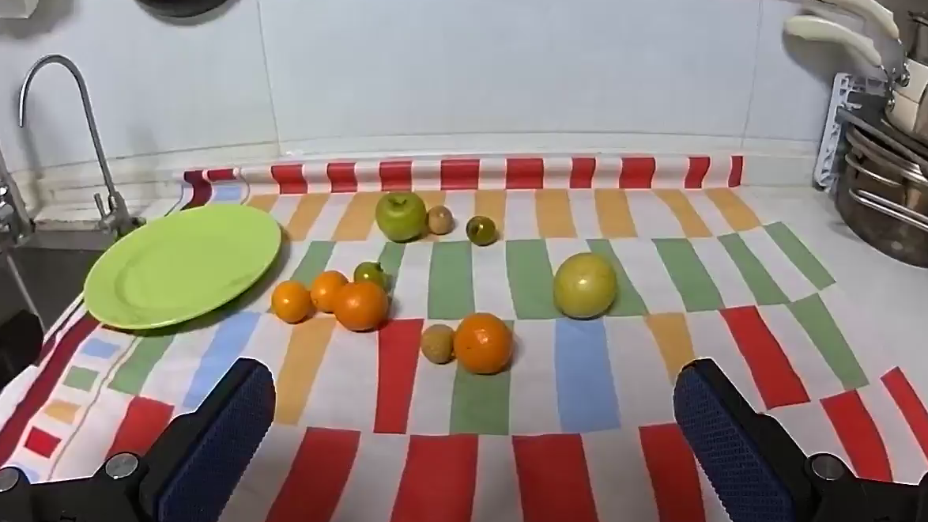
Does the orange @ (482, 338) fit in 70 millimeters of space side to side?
yes
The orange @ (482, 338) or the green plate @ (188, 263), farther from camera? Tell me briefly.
Looks like the green plate.
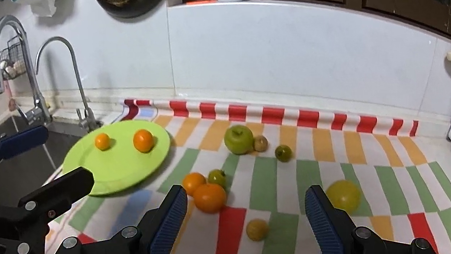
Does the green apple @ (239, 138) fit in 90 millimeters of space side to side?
yes
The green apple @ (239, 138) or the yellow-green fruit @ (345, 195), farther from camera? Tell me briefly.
Looks like the green apple.
